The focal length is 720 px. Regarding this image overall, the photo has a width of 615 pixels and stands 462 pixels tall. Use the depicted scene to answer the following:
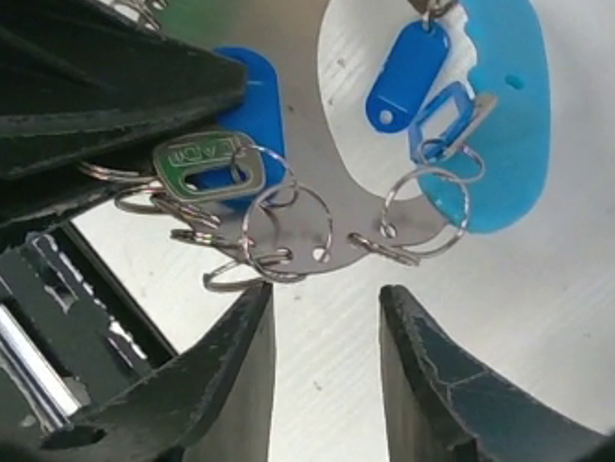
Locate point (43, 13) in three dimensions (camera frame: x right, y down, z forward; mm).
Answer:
(-61, -50, 168)

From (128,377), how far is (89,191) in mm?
208

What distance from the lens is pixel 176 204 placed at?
0.164 m

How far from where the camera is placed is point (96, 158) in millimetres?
165

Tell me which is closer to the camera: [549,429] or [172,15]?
[549,429]

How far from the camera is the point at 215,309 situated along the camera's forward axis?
0.334 m

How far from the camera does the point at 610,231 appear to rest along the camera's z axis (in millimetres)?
266

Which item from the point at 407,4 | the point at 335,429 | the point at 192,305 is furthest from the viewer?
the point at 192,305

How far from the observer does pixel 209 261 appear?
0.334 meters

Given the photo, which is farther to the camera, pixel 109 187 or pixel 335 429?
pixel 335 429

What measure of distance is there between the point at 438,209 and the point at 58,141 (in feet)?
0.300

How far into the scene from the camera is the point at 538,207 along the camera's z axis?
0.276 m

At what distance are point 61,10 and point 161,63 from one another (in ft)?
0.085

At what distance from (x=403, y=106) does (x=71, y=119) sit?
17.1 centimetres

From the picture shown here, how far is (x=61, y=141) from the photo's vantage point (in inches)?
5.81

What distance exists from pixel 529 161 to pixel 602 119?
0.087 metres

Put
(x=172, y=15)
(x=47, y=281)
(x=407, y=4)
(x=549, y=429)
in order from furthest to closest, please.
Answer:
(x=47, y=281)
(x=407, y=4)
(x=172, y=15)
(x=549, y=429)

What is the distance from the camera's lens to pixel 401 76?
0.291 m

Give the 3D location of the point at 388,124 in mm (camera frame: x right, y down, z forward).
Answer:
(34, -44, 295)

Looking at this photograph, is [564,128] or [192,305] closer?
[564,128]

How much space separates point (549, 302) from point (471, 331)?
0.108ft

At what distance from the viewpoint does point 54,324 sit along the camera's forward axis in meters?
0.368

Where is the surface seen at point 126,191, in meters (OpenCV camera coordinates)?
(-0.042, -0.009, 0.169)
